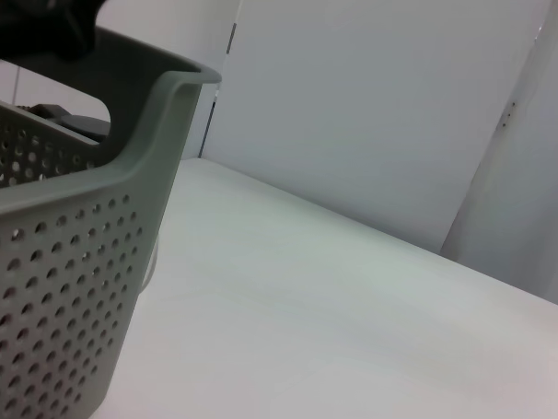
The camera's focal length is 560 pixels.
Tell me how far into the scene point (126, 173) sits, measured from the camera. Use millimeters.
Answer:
204
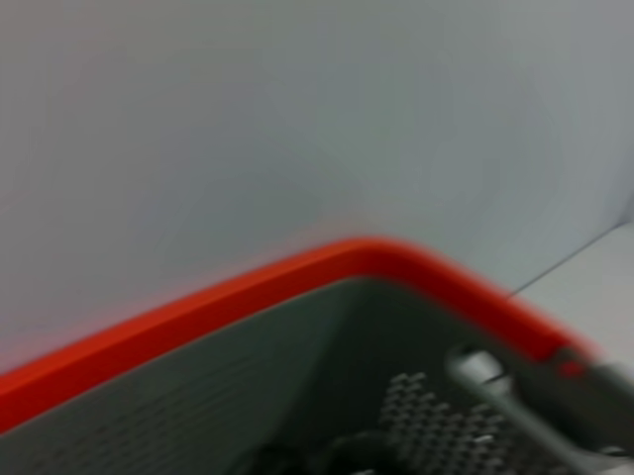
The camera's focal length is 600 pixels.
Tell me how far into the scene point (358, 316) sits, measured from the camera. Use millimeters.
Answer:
373
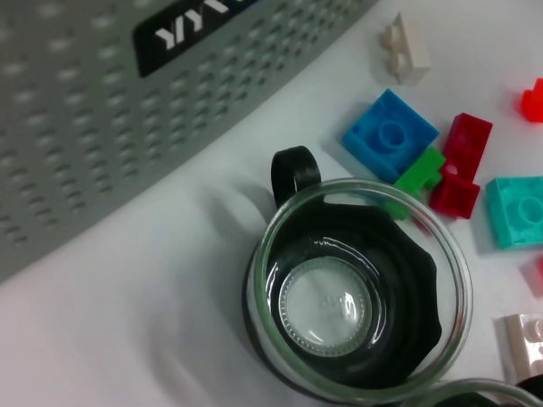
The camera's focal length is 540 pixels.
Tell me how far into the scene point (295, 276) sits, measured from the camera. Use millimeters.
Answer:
207
